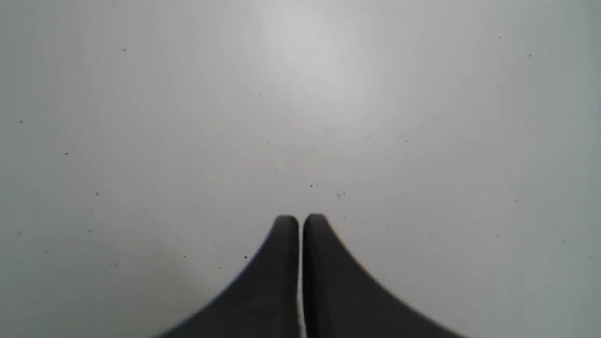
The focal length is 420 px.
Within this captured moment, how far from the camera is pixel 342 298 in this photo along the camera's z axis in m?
0.074

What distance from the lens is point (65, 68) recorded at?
19.3 cm

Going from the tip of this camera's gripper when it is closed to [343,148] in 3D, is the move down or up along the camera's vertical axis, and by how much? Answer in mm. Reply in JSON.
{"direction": "up", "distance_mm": 27}

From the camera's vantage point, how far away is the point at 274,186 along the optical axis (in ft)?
0.697

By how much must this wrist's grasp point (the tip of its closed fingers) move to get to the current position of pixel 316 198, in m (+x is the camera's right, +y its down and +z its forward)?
(0.009, -0.001, 0.095)

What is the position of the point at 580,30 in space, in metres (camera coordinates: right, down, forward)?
(0.161, -0.064, 0.240)

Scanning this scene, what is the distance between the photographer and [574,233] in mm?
243

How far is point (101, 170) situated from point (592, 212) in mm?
267

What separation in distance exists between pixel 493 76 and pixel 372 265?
12.1 cm

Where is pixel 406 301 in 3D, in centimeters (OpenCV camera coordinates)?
(5.9, 8.4, 22.6)

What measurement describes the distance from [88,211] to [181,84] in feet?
0.239

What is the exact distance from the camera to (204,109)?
205mm

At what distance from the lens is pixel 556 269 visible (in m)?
0.242

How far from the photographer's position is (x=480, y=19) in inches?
9.03

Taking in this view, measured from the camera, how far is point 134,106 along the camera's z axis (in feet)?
0.654

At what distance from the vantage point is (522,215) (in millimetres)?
237

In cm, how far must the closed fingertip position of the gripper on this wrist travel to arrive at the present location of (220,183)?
9.5

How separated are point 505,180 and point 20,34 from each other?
252 mm

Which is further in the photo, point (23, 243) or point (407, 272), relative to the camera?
point (407, 272)

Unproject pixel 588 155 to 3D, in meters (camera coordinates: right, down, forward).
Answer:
(0.167, 0.006, 0.244)

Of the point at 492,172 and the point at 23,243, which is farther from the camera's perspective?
the point at 492,172

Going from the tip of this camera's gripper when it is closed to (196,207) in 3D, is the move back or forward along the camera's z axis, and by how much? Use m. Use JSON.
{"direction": "forward", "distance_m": 0.084}

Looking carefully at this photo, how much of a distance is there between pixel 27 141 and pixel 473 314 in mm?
241

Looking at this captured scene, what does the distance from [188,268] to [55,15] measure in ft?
0.432
